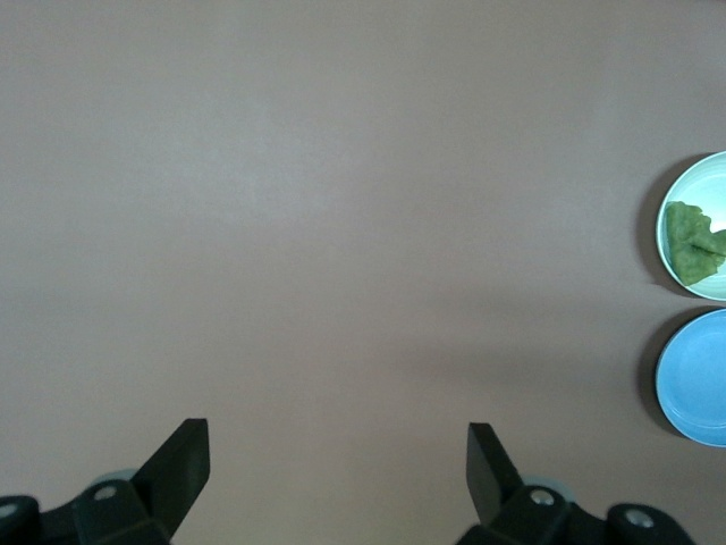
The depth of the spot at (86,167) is 24 in.
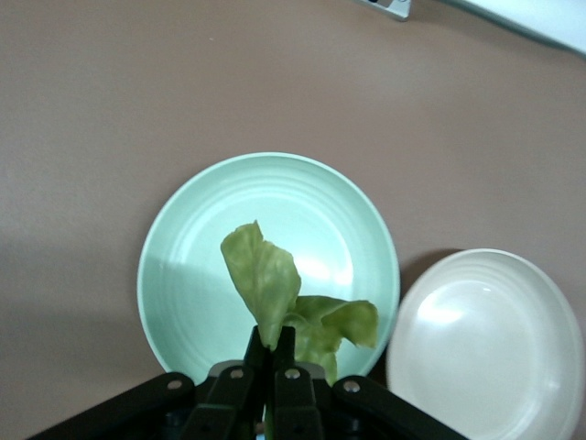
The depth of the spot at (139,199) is 11 in.
